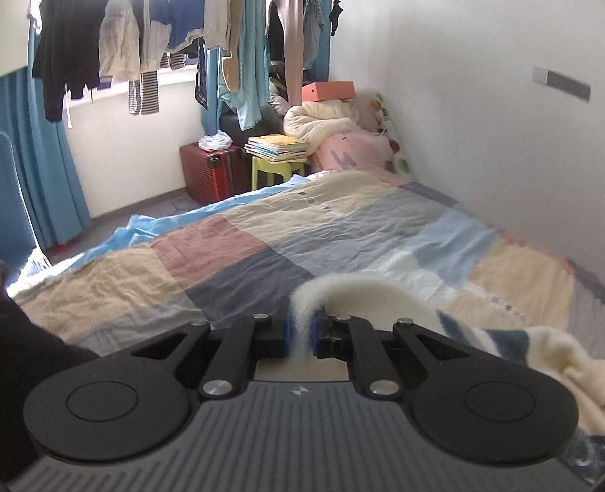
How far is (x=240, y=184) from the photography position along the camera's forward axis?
1630 mm

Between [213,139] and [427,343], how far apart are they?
168.8 cm

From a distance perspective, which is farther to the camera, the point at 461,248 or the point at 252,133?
the point at 252,133

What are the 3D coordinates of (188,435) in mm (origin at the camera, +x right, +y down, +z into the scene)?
(-23, 38, 44)

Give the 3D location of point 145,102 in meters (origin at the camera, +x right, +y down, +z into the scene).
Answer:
(-0.751, -0.644, 1.091)

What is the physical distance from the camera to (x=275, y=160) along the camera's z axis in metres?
1.346

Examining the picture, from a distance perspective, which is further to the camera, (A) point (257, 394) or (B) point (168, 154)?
(B) point (168, 154)

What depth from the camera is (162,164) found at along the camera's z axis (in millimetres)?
1737

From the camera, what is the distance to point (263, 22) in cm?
100.5

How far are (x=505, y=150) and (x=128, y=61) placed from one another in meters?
1.809

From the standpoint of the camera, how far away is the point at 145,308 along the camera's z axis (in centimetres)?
39.9

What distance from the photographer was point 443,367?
65 mm

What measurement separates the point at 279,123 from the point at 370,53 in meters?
0.752

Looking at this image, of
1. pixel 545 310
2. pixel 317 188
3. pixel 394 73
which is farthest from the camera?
pixel 394 73

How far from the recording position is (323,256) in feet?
1.715

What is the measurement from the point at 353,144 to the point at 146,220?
41.87 inches

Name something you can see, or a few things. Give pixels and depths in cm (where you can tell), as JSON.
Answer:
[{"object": "red suitcase", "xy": [212, 172], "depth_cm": 151.5}, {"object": "orange box", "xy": [327, 91], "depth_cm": 149.2}, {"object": "bed", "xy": [265, 242], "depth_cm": 54.8}, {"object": "towel", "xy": [359, 293]}, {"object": "white wall", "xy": [473, 114], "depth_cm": 120.8}, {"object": "yellow stool", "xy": [278, 170], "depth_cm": 138.2}]

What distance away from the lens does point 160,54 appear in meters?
0.945
